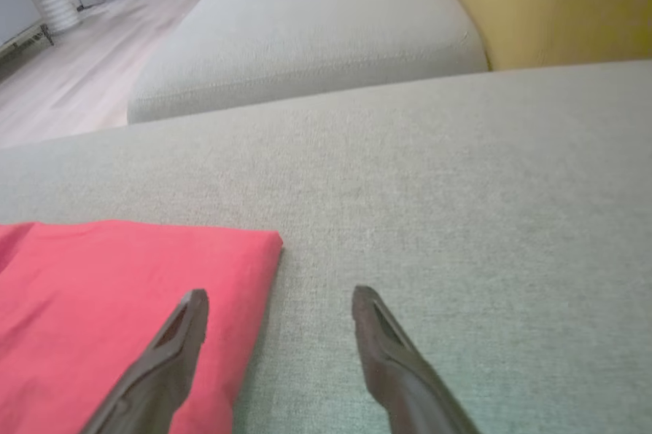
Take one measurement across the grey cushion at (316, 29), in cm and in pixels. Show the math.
Actual span ≈ 49.6 cm
Edges: (155, 54), (461, 8)
Span in the image = √((461 − 155)² + (54 − 8)²) = 309 px
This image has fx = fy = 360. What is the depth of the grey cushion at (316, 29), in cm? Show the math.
Depth = focal length × actual span / span in the image = 360 × 49.6 / 309 = 57.8 cm
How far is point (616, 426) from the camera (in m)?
0.125
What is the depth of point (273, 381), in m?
0.163
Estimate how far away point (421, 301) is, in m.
0.169
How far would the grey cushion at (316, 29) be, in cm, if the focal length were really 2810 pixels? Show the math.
Depth = focal length × actual span / span in the image = 2810 × 49.6 / 309 = 451.1 cm
